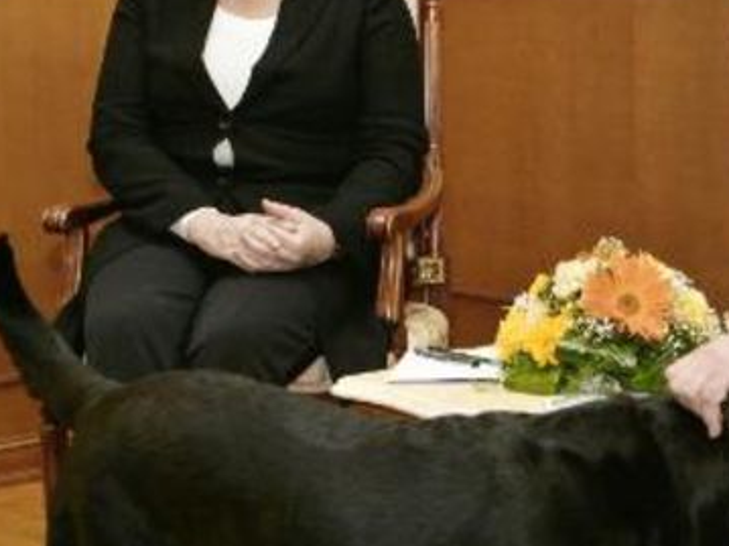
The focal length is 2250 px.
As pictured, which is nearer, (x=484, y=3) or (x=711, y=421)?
(x=711, y=421)

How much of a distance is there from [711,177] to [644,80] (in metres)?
0.27

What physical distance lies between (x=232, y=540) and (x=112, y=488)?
7.6 inches

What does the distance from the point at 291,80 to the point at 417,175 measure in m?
0.25

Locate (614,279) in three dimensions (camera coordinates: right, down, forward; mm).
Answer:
(322, 7, 2902)

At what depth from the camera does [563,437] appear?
2.28 metres

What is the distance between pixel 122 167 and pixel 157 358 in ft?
1.20

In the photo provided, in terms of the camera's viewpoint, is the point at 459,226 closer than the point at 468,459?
No

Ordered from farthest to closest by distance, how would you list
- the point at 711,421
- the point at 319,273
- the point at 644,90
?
the point at 644,90 → the point at 319,273 → the point at 711,421

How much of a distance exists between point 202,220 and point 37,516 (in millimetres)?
1376

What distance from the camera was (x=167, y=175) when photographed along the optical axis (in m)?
3.60

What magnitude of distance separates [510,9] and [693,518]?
3.05 meters

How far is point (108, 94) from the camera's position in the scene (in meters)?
3.68

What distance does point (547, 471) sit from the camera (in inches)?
88.3

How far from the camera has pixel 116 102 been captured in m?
3.67

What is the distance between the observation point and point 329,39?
3598 mm

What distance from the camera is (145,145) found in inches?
143

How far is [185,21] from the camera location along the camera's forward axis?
3.65 m

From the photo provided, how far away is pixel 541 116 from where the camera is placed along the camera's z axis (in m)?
5.12

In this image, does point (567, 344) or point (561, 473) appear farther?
point (567, 344)

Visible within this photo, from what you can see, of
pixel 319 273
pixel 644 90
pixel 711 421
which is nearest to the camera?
pixel 711 421

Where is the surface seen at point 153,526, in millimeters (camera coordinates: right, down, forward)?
(-227, 275, 2479)

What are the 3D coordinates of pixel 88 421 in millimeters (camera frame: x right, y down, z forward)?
(-306, 167, 2576)
